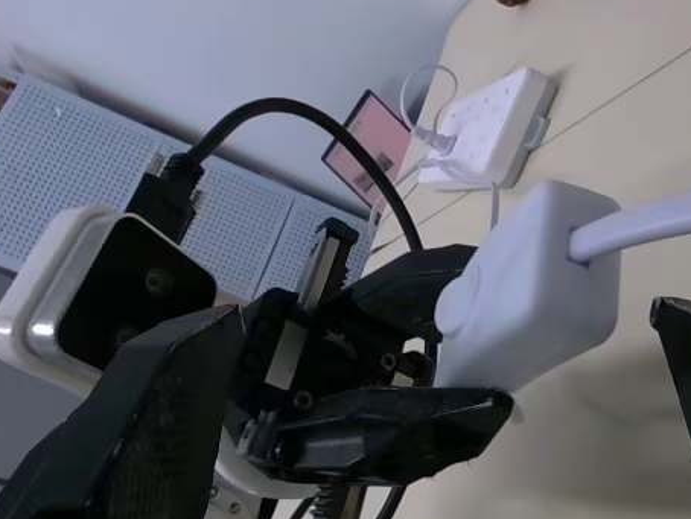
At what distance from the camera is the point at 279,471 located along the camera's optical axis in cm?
16.2

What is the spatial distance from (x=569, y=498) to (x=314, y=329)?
132 mm

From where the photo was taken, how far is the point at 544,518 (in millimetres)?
242

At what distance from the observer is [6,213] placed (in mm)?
1187

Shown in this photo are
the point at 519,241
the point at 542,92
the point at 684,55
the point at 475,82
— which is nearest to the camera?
the point at 519,241

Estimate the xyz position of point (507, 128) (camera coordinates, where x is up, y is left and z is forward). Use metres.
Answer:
(0.092, -0.114, 0.416)

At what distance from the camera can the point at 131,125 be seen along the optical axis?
1.253 metres

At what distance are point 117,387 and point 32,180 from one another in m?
1.281

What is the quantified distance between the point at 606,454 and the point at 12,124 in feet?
4.184

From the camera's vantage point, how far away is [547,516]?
24.0 centimetres

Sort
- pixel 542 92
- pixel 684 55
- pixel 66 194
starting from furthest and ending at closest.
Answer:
pixel 66 194 → pixel 542 92 → pixel 684 55

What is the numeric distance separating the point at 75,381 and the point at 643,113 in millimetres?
291

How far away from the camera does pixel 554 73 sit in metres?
0.439

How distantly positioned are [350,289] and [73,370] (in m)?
0.078

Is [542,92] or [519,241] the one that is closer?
[519,241]

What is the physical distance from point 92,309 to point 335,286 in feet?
0.237

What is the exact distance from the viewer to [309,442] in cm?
15.1

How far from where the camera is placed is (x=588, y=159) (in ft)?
1.120

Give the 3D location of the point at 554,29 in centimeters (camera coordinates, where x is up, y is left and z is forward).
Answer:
(18.5, -16.8, 47.2)

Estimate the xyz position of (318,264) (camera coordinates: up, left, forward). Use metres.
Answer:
(-0.001, 0.008, 0.194)

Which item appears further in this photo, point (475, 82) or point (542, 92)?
point (475, 82)

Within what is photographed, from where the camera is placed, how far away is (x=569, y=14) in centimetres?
45.5

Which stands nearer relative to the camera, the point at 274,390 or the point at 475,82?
the point at 274,390
